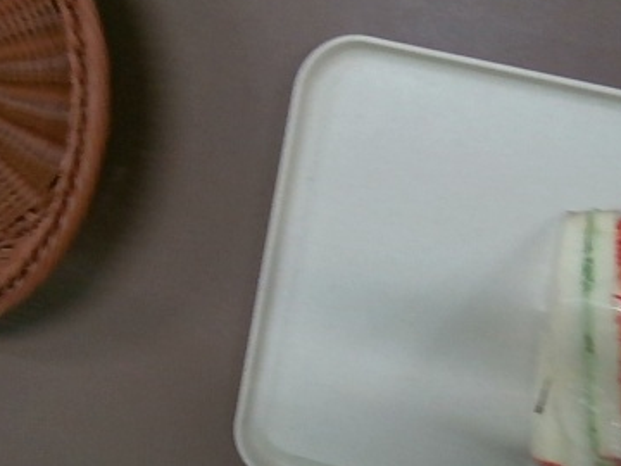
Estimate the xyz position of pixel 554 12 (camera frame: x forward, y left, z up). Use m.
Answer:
(0.337, -0.125, 0.112)

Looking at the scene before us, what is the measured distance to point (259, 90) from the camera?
0.389m

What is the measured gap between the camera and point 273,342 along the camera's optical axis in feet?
1.323

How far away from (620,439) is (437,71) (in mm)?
206

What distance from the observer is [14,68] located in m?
0.416

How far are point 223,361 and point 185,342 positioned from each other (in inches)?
1.05

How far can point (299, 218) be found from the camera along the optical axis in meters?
0.389

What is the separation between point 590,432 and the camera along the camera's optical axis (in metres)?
0.269

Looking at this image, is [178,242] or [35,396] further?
[35,396]

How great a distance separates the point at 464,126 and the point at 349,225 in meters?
0.084

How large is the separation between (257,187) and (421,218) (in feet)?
0.317

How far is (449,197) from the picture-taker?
1.190 ft

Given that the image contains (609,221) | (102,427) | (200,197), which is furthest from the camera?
(102,427)

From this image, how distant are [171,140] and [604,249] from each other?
25.0cm

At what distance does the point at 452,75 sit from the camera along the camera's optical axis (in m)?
0.355

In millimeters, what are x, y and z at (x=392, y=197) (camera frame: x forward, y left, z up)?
(372, -46, 19)

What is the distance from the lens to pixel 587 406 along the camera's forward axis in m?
0.275

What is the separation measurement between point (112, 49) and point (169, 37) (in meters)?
0.036

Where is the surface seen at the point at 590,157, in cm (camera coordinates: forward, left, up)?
(33.8, -14.6, 4.0)

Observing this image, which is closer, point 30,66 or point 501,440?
point 501,440

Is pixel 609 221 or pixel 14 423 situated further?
pixel 14 423

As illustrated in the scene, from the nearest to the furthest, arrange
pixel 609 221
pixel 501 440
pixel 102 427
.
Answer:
1. pixel 609 221
2. pixel 501 440
3. pixel 102 427

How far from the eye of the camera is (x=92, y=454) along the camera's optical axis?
0.453 meters
